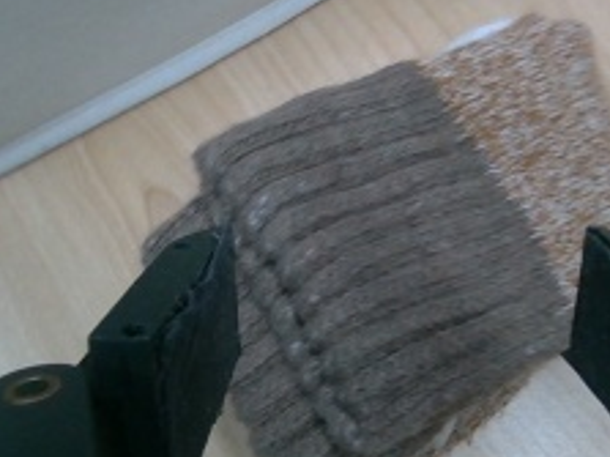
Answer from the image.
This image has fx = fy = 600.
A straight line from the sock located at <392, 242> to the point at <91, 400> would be 85 millimeters long.
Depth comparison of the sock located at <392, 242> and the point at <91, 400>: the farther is the sock located at <392, 242>.
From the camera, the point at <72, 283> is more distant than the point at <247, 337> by 74 millimeters.
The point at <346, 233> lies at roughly 136 millimeters from the camera.
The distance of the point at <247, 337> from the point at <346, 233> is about 34 millimeters.
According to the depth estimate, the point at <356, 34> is 239 millimeters from the camera.
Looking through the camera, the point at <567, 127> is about 157 millimeters away.
